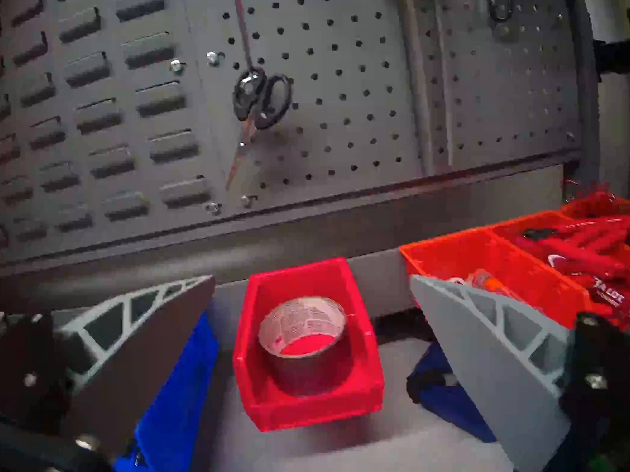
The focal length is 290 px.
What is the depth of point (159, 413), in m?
0.176
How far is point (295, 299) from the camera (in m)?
0.295
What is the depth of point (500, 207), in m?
0.462
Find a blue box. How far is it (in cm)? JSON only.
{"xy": [167, 429], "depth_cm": 18.0}
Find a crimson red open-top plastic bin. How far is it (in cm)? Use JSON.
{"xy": [268, 404], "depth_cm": 19.8}
